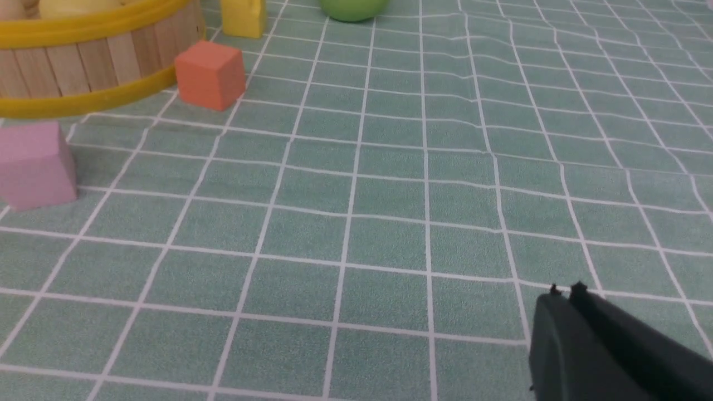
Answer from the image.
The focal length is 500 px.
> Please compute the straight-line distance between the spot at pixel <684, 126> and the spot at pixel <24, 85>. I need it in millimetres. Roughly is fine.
471 mm.
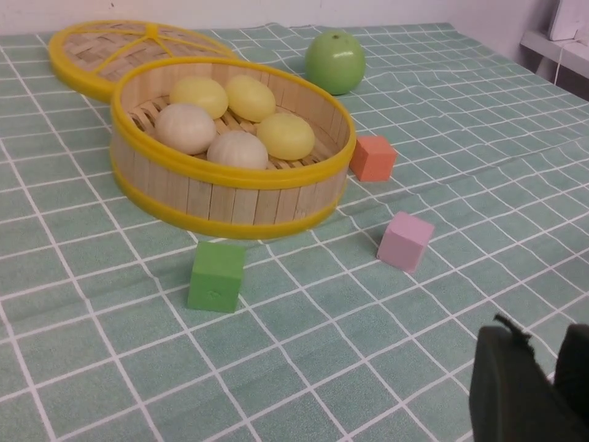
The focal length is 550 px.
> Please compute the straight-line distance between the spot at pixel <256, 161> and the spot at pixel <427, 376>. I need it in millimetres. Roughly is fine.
217 mm.
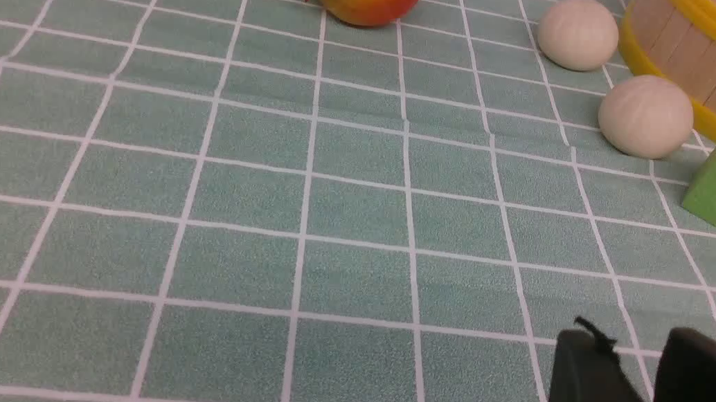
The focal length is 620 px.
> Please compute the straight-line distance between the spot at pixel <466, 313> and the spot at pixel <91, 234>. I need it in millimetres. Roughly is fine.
148 mm.
